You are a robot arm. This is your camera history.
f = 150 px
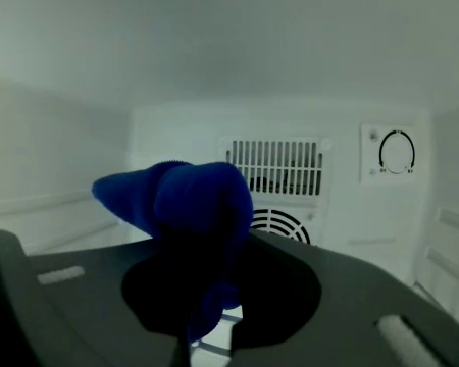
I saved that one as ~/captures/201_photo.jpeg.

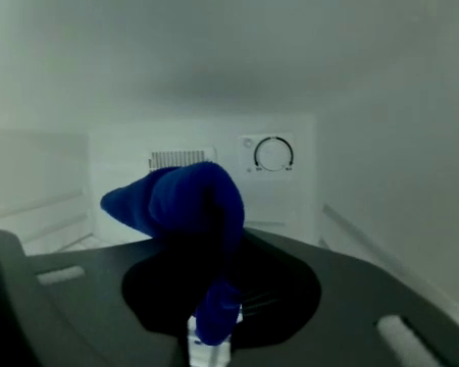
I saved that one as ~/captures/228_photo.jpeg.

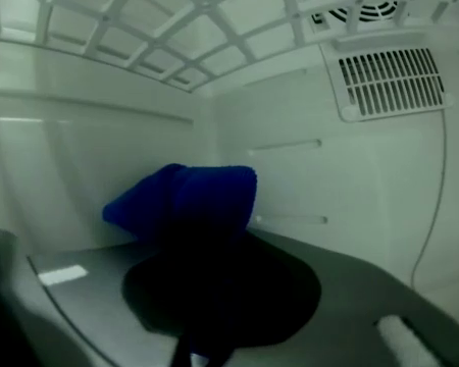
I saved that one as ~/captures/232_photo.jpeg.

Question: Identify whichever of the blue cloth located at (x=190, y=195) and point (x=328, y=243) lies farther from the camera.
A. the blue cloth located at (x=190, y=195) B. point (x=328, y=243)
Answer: B. point (x=328, y=243)

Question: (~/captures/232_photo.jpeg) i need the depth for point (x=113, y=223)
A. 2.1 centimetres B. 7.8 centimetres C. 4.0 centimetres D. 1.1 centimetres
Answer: B. 7.8 centimetres

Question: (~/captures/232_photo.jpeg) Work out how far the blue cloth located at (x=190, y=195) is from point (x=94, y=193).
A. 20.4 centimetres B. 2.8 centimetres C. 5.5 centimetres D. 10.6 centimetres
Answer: C. 5.5 centimetres

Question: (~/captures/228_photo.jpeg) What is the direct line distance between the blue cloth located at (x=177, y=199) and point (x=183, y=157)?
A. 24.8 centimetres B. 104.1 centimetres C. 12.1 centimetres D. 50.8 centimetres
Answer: C. 12.1 centimetres

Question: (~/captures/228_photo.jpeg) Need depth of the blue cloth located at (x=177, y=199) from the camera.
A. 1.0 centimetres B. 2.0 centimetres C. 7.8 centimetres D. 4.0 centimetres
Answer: C. 7.8 centimetres

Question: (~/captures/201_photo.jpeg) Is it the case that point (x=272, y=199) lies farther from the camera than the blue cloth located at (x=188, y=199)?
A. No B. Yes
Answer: B. Yes

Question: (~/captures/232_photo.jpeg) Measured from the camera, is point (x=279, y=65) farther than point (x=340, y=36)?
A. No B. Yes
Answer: B. Yes

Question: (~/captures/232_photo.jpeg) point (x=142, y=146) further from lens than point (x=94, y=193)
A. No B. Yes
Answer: B. Yes

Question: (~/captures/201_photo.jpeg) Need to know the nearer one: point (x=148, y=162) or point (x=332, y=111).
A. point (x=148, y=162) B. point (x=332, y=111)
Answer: B. point (x=332, y=111)

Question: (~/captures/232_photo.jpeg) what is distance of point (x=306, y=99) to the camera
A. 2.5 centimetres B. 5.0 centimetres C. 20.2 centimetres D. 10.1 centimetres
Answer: D. 10.1 centimetres

